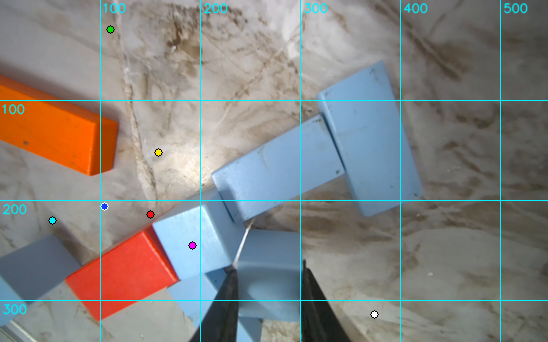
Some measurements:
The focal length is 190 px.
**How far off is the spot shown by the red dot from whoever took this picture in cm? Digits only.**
12.1

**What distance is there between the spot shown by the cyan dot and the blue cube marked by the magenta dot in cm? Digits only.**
12.0

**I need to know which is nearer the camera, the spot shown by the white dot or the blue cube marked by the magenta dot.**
blue cube marked by the magenta dot

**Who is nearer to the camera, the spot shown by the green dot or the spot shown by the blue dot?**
spot shown by the green dot

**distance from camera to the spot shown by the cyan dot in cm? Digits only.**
13.0

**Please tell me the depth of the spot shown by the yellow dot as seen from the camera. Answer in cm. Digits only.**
11.2

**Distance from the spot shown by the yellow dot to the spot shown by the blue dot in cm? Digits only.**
5.3

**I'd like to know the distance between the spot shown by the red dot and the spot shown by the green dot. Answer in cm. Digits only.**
9.8

